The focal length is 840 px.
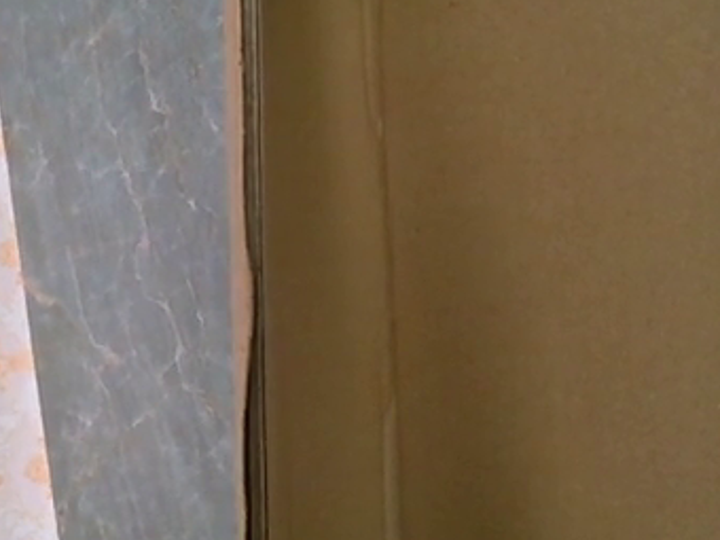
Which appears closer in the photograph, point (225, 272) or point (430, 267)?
point (430, 267)

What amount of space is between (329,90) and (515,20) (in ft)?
0.208

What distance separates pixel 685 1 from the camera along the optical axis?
0.803ft

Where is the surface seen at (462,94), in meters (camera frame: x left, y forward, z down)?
(-0.033, 0.290, -0.059)

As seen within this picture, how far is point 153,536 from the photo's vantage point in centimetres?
42.9

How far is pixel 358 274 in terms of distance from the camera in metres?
0.297

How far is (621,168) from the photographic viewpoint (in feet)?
0.855

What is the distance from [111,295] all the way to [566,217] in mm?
254

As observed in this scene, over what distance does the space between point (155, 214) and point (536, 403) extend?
20.9 centimetres

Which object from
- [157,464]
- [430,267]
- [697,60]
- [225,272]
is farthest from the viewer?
[157,464]

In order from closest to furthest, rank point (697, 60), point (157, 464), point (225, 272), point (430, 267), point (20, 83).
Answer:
point (697, 60), point (430, 267), point (225, 272), point (157, 464), point (20, 83)

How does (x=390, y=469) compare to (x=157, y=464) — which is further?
(x=157, y=464)

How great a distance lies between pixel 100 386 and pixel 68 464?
0.067 m

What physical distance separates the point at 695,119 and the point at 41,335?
0.377 metres

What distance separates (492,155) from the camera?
0.286 metres

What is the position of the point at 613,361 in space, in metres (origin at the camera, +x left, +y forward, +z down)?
(-0.077, 0.267, 0.028)

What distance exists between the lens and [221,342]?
0.379 metres

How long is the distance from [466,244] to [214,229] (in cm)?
13.1

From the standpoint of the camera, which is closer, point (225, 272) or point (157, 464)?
point (225, 272)

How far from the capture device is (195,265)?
0.386 metres

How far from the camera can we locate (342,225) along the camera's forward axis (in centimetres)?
29.2

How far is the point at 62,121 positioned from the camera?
1.462ft

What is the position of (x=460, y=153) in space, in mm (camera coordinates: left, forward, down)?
(-33, 293, -39)
